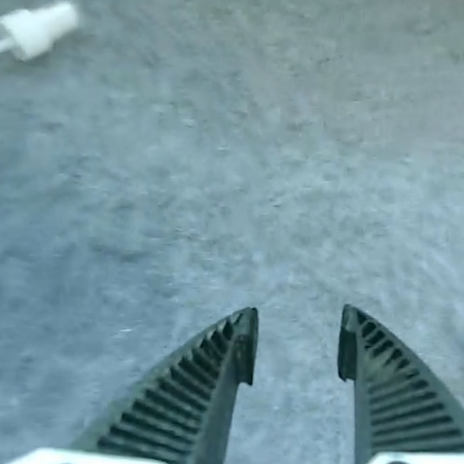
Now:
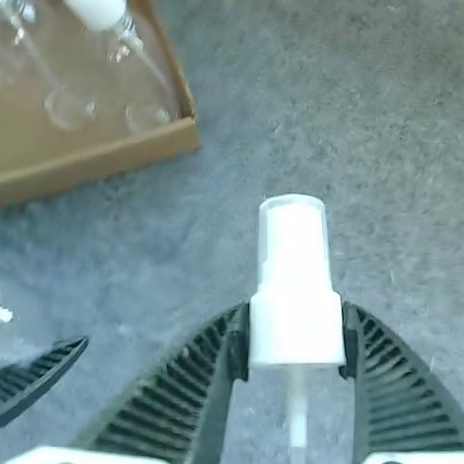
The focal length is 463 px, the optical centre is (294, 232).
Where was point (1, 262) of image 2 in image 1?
out of view
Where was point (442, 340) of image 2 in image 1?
[336, 165]
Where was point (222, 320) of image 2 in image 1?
on the gripper
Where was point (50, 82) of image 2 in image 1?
out of view
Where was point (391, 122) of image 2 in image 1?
out of view
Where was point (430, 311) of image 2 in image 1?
[313, 139]
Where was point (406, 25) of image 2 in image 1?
out of view
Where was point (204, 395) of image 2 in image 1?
on the gripper
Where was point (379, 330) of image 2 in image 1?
on the gripper
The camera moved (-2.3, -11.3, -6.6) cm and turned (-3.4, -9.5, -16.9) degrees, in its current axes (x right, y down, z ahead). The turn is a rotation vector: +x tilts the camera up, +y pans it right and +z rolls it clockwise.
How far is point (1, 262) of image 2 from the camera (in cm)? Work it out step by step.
Same point in image 1: out of view, so can't triangulate
Depth by eye ~ 30.0 cm
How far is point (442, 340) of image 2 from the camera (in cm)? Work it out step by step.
Same point in image 1: (336, 165)
Lens distortion: small
Corrected for the turn = (336, 165) rotated by (3.4, 9.5, 16.9) degrees = (438, 162)
Shift in y = 162 - 340 = -178 px
Pixels from centre = 162 - 232 = -70 px
Depth = (focal length * move down - pixels from centre * move ahead) / shift = (463 * (-11.3) - (-70) * (-6.6)) / (-178) = (-5231.9 - 462) / (-178) = -5693.9 / (-178) = 32.0 cm
